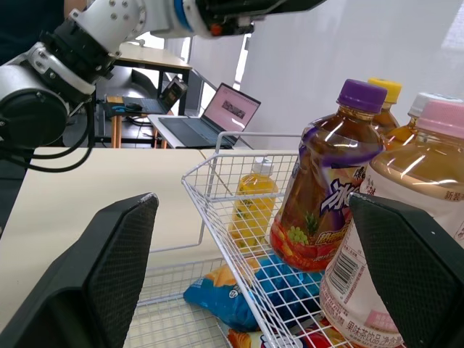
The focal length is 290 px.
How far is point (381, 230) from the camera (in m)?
0.083
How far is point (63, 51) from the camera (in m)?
0.268
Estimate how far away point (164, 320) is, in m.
0.328
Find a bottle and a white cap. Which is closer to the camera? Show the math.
Bottle: at (338, 144), depth ≈ 19.3 cm
White cap: at (263, 167), depth ≈ 40.1 cm
Comparison: 19.3 < 40.1
Closer: bottle
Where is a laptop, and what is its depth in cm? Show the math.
Position in the image: (230, 110)
Opposite edges: (178, 137), (250, 97)
Apparent size = √((250 − 178)² + (137 − 97)²) = 82 px
Real size ≈ 34.4 cm
Depth = focal length × real size / apparent size = 290 × 34.4 / 82 = 121.7 cm
